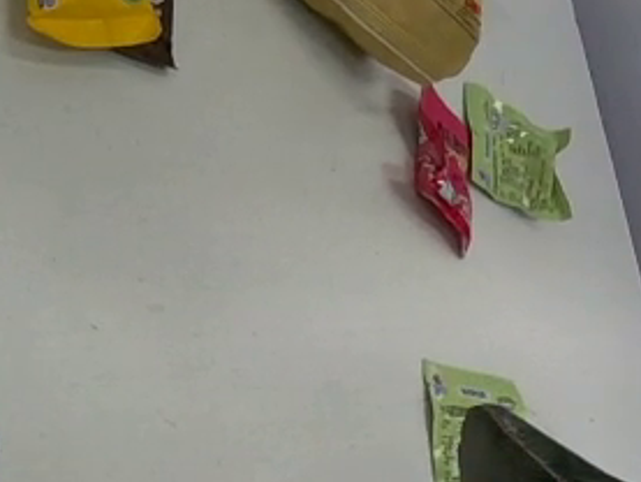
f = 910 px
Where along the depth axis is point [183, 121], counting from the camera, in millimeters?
475 millimeters
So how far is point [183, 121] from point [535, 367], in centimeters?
32.5 centimeters
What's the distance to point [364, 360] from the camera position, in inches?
20.6 inches
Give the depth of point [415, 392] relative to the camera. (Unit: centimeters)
54.8 centimeters
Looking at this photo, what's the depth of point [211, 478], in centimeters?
41.7 centimeters
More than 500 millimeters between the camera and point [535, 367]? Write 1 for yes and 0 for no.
1
